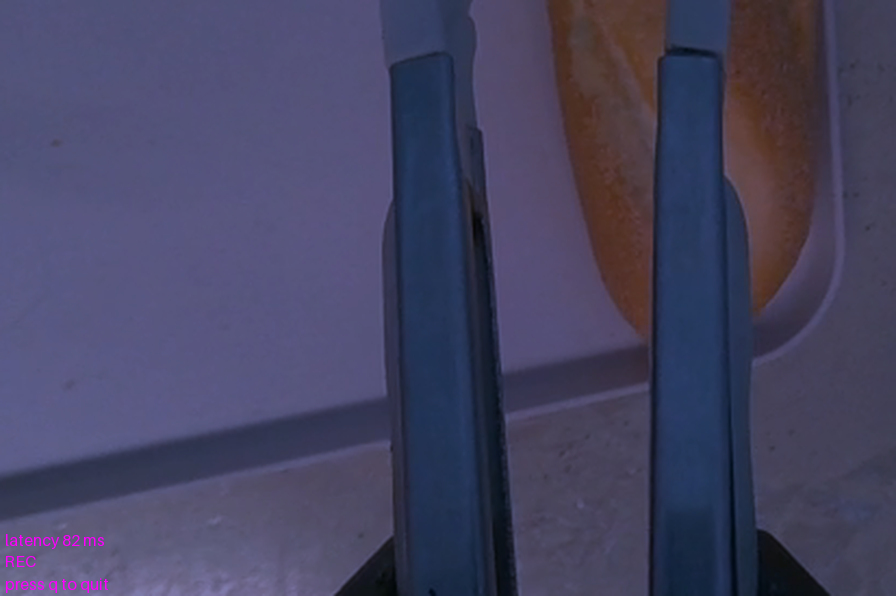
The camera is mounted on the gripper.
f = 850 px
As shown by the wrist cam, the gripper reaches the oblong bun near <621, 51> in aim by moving up.
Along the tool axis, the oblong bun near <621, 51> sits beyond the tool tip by 13.0 cm.
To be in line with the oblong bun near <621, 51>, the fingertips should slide 0.9 cm right.
